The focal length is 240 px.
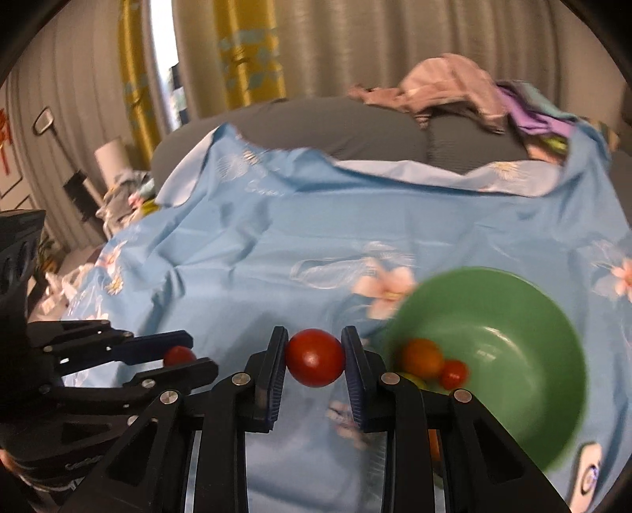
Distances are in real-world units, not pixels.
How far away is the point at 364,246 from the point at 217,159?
403 mm

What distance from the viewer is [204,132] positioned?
0.515 metres

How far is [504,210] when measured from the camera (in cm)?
33.4

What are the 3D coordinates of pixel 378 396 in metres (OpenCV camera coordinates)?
(0.021, 0.042, 0.071)

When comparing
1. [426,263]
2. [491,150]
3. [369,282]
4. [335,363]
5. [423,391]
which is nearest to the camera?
[423,391]

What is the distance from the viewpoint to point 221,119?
51.7cm

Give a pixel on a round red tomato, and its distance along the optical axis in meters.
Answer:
(315, 358), 0.100 meters

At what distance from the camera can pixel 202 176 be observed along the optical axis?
530 mm

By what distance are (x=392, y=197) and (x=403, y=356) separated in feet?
1.151

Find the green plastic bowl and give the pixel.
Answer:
[525,312]

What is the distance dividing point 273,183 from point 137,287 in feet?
1.176

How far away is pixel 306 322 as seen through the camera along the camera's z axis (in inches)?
10.66

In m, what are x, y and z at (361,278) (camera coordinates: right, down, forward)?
(0.052, 0.008, 0.271)

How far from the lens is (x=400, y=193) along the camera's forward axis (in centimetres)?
46.6

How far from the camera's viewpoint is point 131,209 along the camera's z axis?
0.593 meters

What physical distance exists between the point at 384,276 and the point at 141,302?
1.090 feet

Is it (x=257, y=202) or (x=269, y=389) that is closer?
(x=269, y=389)

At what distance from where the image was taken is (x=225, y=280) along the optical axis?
31.2 cm

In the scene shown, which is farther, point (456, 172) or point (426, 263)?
point (456, 172)
